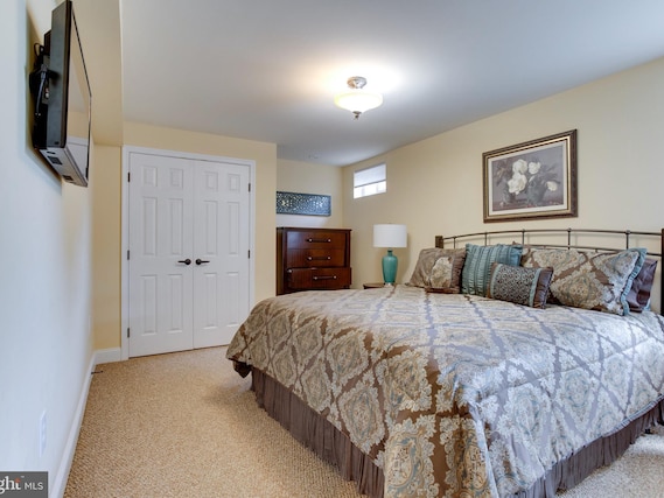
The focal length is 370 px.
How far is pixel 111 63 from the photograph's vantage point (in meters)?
2.27

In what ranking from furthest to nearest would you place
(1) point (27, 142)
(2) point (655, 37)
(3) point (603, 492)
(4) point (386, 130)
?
(4) point (386, 130)
(2) point (655, 37)
(3) point (603, 492)
(1) point (27, 142)

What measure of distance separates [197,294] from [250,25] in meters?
2.83

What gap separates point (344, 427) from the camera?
1657 millimetres

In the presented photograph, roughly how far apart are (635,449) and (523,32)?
242 centimetres

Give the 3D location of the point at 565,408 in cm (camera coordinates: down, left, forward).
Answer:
(65, -95, 147)

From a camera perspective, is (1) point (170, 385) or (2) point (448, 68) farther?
(1) point (170, 385)

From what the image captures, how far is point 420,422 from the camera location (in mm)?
1237

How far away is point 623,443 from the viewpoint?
6.29ft

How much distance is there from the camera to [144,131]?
149 inches

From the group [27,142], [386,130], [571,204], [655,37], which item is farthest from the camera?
[386,130]

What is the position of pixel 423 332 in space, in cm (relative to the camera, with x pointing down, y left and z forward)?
(37, -40, 161)

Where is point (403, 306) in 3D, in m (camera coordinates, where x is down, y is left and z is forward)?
(0.37, -0.46, 2.34)

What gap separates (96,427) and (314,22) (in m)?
2.72

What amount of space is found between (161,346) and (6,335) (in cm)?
322

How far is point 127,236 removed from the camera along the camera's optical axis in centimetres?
373

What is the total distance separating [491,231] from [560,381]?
7.08 feet

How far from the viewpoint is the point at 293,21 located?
2.05 metres

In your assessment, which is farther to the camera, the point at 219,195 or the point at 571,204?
the point at 219,195

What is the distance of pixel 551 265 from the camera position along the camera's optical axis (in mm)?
2523

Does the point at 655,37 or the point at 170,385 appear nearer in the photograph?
the point at 655,37

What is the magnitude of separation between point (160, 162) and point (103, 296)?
1454mm

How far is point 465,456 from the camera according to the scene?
115 centimetres
